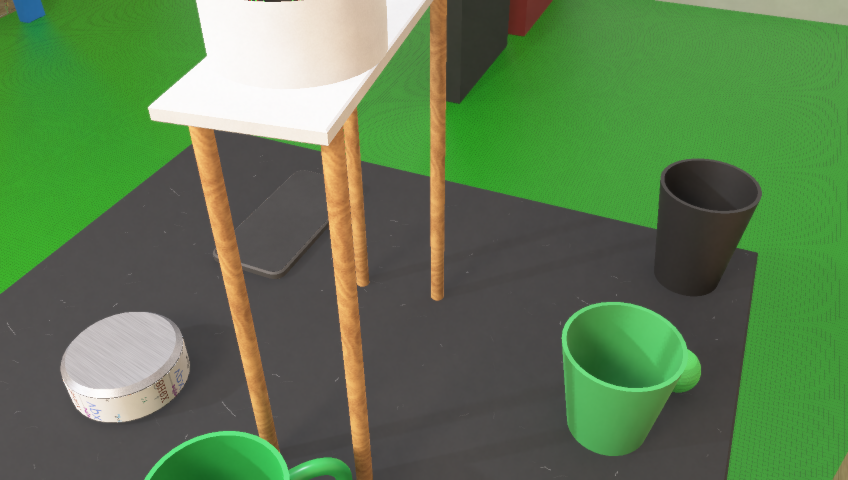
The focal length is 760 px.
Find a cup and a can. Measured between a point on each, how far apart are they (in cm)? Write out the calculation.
Cup: at (622, 361), depth ≈ 53.9 cm
Can: at (125, 367), depth ≈ 53.8 cm
Offset in the image plane ≈ 35.1 cm
Depth offset = 53.9 - 53.8 = 0.1 cm
Total distance = √(offset in the image plane² + depth offset²) = √(35.1² + 0.1²) = 35.1 cm
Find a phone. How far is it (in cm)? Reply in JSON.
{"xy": [283, 226], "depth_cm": 70.9}
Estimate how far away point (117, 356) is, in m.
0.546
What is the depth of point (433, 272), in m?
0.623
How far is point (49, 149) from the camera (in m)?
2.427
